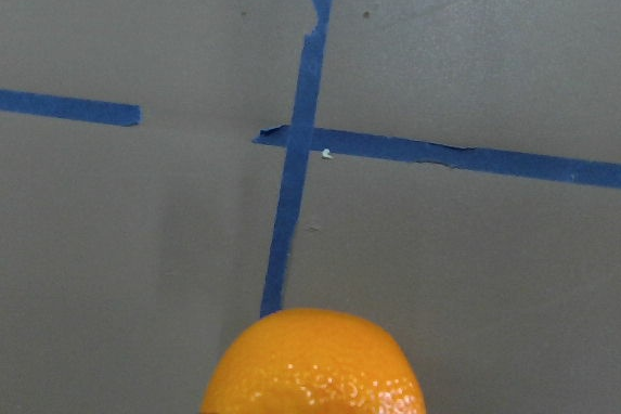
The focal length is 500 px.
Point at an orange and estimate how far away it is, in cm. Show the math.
Pixel: (301, 360)
Edge pixels: (220, 361), (406, 361)
Apparent size = 406 - 220 = 186 px
Actual size ≈ 6.3 cm
Distance from the camera = focal length * actual size / apparent size = 500 * 6.3 / 186 = 16.9 cm
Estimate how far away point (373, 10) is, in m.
0.219
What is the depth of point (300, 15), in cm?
22.2
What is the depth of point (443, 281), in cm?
20.2
